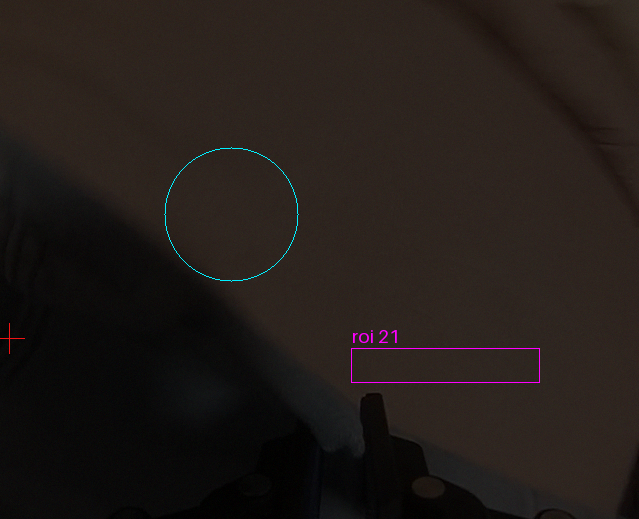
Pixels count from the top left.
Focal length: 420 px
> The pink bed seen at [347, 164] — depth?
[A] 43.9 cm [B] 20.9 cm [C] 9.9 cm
[B]
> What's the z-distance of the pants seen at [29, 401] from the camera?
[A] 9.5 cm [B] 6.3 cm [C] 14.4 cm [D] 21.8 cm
[A]
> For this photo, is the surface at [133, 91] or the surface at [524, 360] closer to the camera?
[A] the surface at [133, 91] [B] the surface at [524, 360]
[A]
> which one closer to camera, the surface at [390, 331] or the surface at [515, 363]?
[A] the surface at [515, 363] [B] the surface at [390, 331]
[B]
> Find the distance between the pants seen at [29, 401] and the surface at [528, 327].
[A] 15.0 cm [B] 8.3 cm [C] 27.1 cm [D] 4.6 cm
[C]
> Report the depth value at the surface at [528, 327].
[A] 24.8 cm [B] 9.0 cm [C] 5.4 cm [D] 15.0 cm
[A]
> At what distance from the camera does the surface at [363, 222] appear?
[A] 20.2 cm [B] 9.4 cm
[A]
